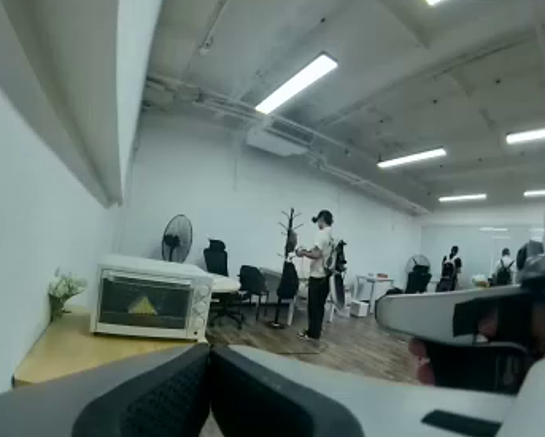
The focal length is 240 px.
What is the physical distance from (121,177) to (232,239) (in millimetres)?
2605

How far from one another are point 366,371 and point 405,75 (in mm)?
3477

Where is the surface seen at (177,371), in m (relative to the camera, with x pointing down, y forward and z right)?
(0.058, 0.075, -0.033)

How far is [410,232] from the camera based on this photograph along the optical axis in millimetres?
6589

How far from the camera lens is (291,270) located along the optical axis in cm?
349.6

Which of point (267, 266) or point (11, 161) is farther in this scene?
point (267, 266)

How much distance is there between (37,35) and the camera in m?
0.24

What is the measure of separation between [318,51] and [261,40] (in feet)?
2.20

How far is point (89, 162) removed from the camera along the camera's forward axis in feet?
3.41

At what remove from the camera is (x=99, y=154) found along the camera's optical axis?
37.72 inches

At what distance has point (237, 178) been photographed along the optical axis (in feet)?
13.71

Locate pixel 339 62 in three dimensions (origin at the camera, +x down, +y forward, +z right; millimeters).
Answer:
(-1848, 2699, 878)

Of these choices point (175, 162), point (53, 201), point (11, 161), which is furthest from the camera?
point (175, 162)

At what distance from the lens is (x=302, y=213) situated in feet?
15.80

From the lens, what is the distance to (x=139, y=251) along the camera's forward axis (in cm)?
314.0

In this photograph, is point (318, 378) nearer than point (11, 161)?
Yes

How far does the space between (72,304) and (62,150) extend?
0.71 m

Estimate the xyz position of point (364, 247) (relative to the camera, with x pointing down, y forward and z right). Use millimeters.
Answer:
(637, 5604, 2131)

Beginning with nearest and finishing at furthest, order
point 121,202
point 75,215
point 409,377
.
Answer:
point 75,215 < point 409,377 < point 121,202

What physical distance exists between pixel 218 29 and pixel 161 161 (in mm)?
2166

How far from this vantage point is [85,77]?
1.317ft

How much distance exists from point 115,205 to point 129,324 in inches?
103.54
